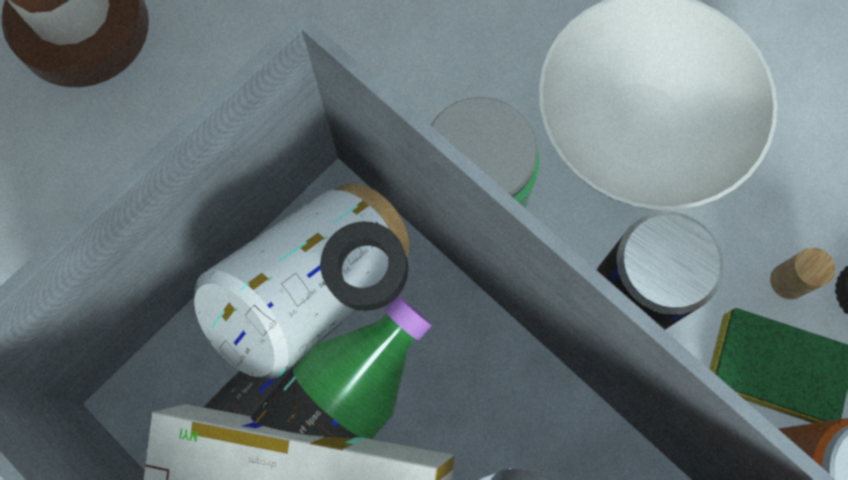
Judging by eye, the bottle at (347, 379) is 52.9 cm from the camera.
From where the picture was taken, the can at (665, 266) is about 59.2 cm away.
When the jar at (287, 285) and the cylinder at (802, 273) are compared by distance to the camera, the closer is the jar.
Along the camera's viewing axis, the spot at (68, 30) is 70.5 cm out.
The spot at (471, 117) lies at roughly 62.4 cm from the camera.
